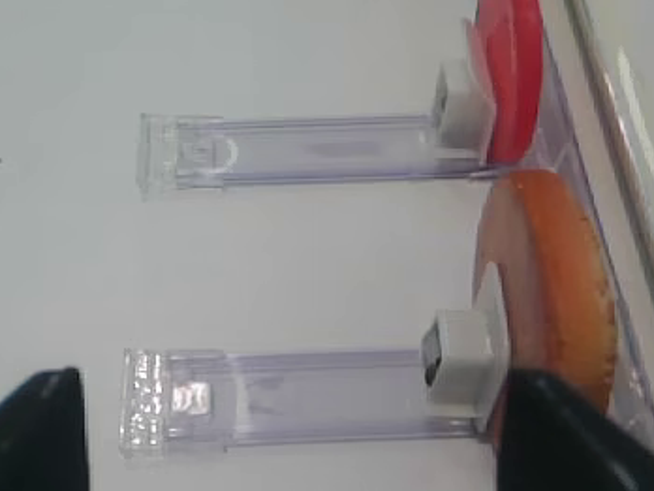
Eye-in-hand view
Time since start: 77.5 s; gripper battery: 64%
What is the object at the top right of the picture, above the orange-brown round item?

It is a red, rounded object standing on its edge against a white pusher.

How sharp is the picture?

The picture is somewhat soft and blurry, especially the dark gripper fingers at the bottom edge.

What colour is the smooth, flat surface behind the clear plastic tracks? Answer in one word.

White

Compute the depth of the spot at (457,465) in camera coordinates. Write numbers in words.

Thirty-three centimetres.

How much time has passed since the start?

77.5 seconds have passed since the start.

What depth would a depth sensor at the camera report for the upright bun at (551,292)? Write numbers in words.

Twenty-six centimetres.

